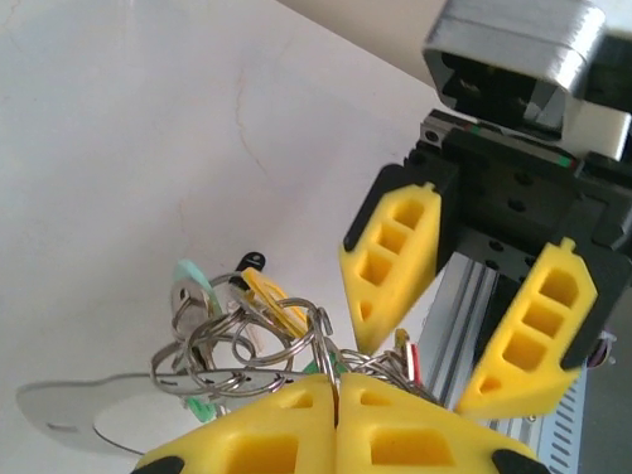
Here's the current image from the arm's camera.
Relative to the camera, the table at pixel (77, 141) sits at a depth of 49.5 cm.
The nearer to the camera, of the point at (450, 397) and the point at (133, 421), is the point at (133, 421).
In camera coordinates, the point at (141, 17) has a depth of 63.4 cm.
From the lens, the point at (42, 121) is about 49.7 cm away.
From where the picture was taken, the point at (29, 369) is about 36.9 cm away.
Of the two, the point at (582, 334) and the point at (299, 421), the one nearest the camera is the point at (299, 421).
